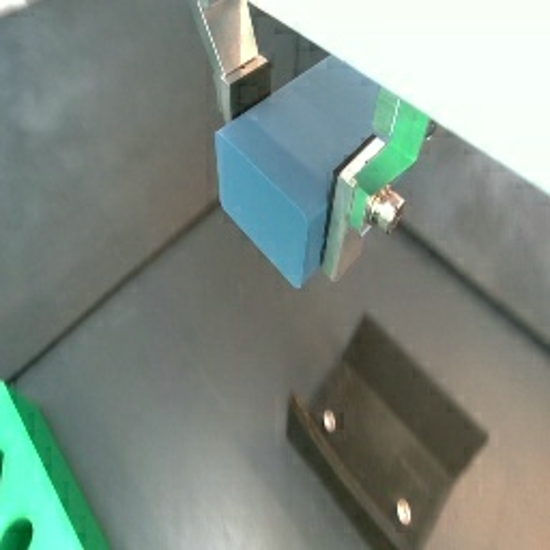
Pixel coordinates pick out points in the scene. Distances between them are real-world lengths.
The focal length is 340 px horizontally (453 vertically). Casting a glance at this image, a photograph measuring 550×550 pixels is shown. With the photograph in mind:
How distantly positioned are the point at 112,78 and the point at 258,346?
0.836ft

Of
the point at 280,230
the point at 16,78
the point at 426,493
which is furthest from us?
the point at 16,78

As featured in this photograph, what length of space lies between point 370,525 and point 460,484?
10.8cm

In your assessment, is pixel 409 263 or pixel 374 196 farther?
pixel 409 263

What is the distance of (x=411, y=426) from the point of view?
0.29m

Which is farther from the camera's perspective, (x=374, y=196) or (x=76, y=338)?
(x=76, y=338)

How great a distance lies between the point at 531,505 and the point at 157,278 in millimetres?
377

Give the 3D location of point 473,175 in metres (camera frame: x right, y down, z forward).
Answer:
(0.216, -0.081, 0.350)

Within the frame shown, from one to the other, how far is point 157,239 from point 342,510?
0.901 ft

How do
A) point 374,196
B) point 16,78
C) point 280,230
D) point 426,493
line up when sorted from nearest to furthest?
point 374,196
point 280,230
point 426,493
point 16,78

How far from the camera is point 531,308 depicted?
32.8 centimetres

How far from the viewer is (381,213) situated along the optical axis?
0.354 feet

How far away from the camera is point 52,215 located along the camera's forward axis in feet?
1.07

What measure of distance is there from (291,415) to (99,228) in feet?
0.80

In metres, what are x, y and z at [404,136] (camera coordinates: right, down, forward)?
(0.040, -0.031, 0.097)

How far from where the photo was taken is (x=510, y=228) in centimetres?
33.5

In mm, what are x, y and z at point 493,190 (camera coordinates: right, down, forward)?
(230, -67, 341)

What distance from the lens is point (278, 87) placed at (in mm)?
440

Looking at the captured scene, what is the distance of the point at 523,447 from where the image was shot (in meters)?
0.29

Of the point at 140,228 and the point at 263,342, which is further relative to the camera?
the point at 140,228

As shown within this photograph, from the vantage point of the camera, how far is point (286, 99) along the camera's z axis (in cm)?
15.0

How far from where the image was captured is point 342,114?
147 millimetres
